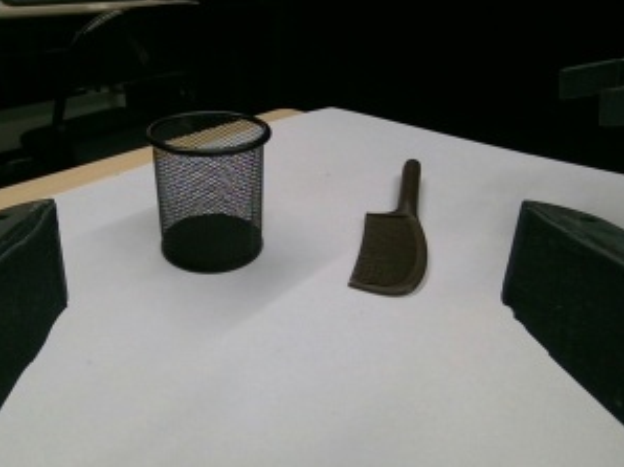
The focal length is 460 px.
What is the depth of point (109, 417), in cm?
23.2
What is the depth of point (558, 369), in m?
0.262
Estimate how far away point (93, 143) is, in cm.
119.5
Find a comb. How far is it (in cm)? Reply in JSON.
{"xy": [392, 248], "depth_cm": 36.4}
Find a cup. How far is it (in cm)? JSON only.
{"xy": [206, 187], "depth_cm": 30.9}
